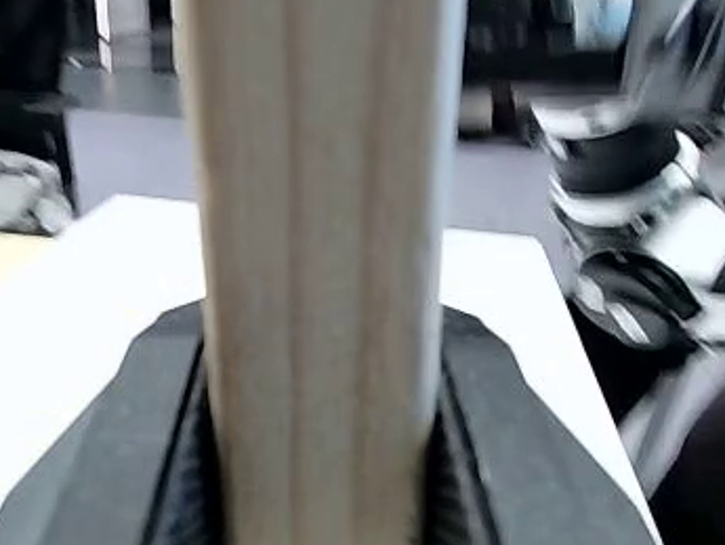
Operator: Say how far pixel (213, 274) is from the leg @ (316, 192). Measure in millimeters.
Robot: 13 millimeters
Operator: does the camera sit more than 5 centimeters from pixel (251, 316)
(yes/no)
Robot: yes
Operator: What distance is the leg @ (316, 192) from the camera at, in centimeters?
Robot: 5.9 centimeters
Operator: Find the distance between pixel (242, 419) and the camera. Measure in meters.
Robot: 0.065 meters
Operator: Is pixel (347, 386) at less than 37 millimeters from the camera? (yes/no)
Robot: no
